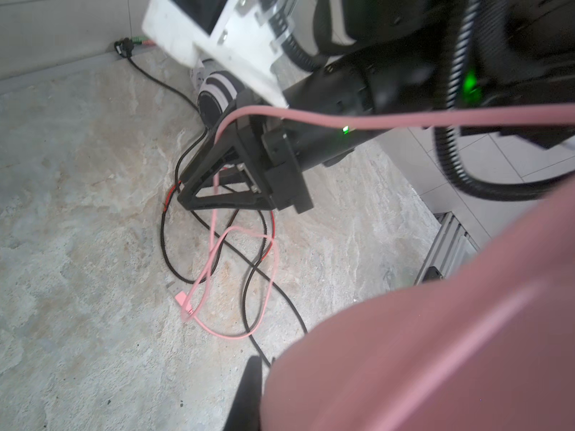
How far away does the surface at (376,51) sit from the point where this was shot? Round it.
16 cm
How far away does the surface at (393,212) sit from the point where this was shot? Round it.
64 cm
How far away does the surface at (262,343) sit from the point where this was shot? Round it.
37 cm
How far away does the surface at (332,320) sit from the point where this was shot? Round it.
7 cm
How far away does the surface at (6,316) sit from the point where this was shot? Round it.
24 cm
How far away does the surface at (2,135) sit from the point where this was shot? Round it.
29 cm
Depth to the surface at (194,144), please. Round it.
41 cm
